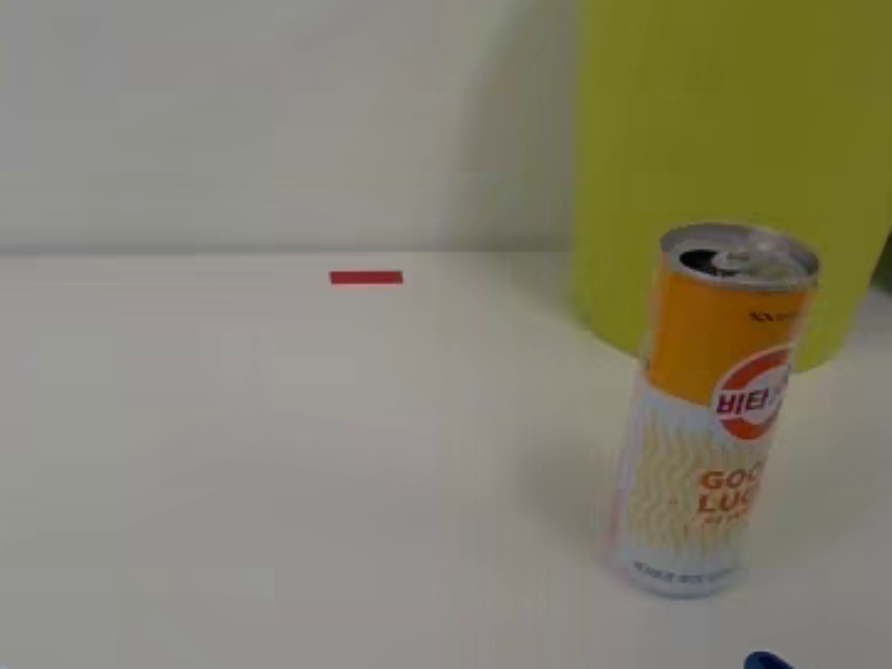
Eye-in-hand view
the can width across (mm) = 47
distance camera to the can (mm) = 307
est. length of the can (mm) = 138
